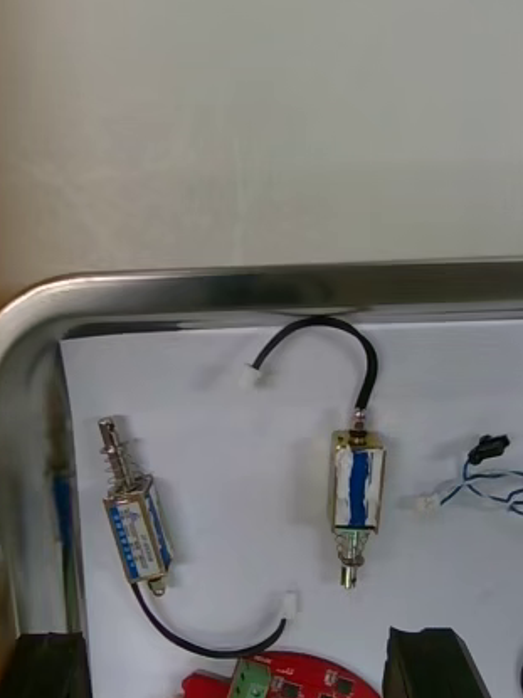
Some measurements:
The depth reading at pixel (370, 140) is 208 mm.
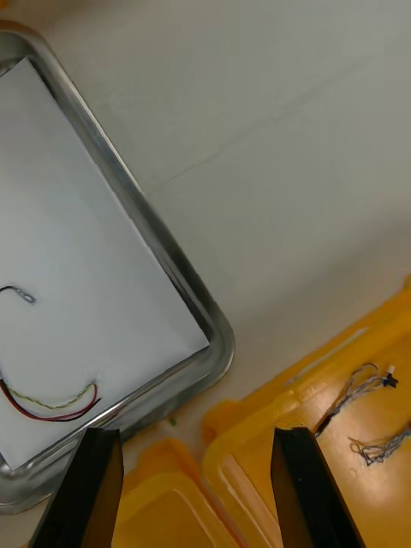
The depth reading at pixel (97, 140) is 295 mm.
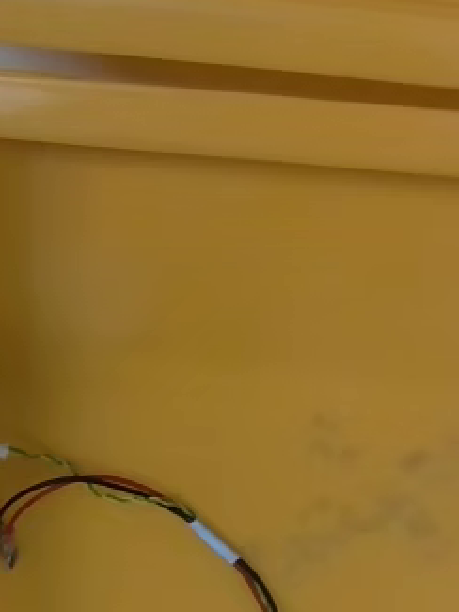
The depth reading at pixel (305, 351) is 258 mm.
